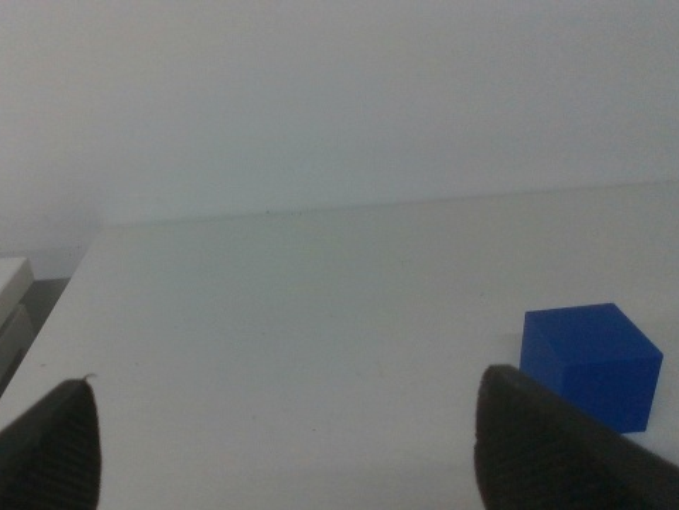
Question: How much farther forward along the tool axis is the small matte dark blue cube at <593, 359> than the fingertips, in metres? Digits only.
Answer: 0.176

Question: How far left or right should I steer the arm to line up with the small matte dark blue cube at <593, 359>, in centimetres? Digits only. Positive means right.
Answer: 15.8

